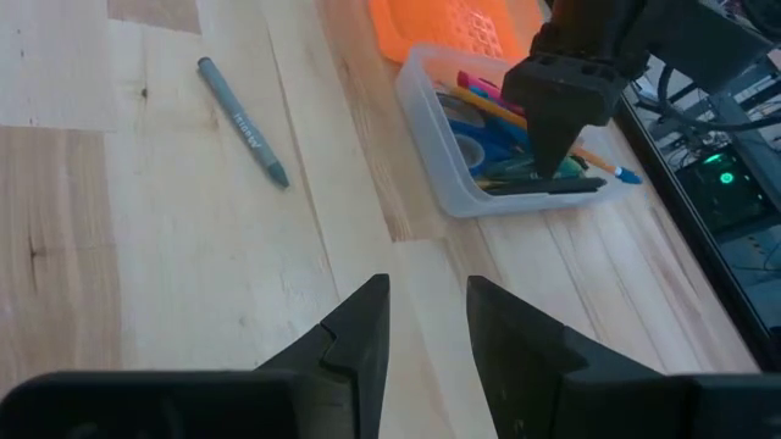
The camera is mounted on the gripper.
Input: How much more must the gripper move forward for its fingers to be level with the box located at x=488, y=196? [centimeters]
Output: approx. 14.8cm
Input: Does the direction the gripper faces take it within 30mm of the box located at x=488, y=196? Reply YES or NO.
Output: NO
